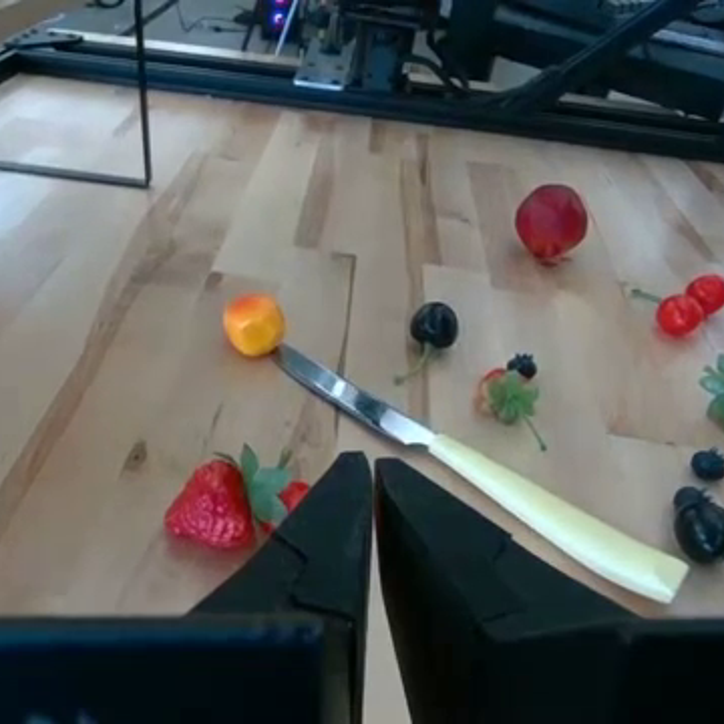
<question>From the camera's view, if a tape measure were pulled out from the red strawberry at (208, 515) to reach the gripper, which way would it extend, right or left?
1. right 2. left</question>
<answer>1</answer>
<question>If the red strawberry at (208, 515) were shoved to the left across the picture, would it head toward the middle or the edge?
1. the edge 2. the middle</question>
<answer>1</answer>
